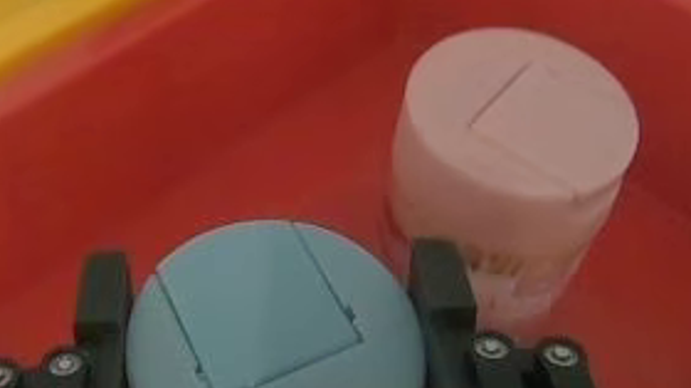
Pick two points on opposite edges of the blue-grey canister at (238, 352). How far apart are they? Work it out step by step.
Real size: about 4.9 cm
Edges: (127, 352), (423, 352)
Size in the image = 423 - 127 = 296 px
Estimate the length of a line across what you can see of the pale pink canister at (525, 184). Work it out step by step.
Real size: about 4.7 cm
Edges: (398, 121), (604, 224)
Size in the image = sqrt((604 - 398)^2 + (224 - 121)^2) = 230 px
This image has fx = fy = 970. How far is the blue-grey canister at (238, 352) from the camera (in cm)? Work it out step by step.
Depth = focal length * real size / size in the image = 970 * 4.9 / 296 = 16.1 cm
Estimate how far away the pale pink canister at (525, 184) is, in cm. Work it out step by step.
Depth = focal length * real size / size in the image = 970 * 4.7 / 230 = 19.8 cm
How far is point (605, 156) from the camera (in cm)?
19.7
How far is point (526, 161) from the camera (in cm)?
19.6
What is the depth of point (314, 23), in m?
0.291
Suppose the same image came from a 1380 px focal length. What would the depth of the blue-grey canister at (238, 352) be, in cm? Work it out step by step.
Depth = focal length * real size / size in the image = 1380 * 4.9 / 296 = 22.8 cm
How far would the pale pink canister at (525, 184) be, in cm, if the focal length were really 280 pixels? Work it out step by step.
Depth = focal length * real size / size in the image = 280 * 4.7 / 230 = 5.7 cm
